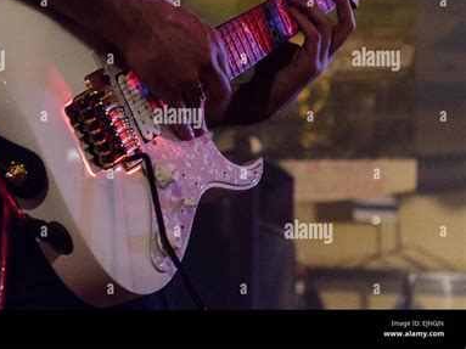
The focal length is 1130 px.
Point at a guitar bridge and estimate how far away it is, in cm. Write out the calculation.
Location: (102, 123)
Edges: (85, 78), (127, 168)
Size in pixels = sqrt((127 - 85)^2 + (168 - 78)^2) = 99 px
Actual size: about 11.2 cm
Distance from the camera = focal length * actual size / size in pixels = 1130 * 11.2 / 99 = 127.8 cm
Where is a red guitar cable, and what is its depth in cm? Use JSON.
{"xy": [5, 200], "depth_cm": 119.4}
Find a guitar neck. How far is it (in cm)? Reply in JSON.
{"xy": [269, 24], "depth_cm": 149.8}
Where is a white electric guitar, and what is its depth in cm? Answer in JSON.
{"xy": [113, 125], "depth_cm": 128.2}
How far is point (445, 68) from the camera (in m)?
1.534
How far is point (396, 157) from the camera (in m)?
1.537
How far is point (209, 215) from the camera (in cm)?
164.3
